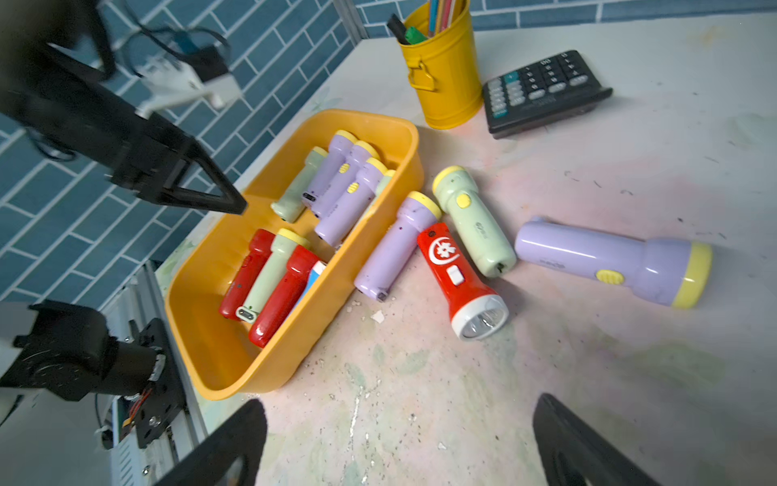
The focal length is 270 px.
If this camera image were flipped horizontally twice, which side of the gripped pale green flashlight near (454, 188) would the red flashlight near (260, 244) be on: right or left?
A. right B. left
B.
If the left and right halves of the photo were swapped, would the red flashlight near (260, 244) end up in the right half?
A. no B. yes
B.
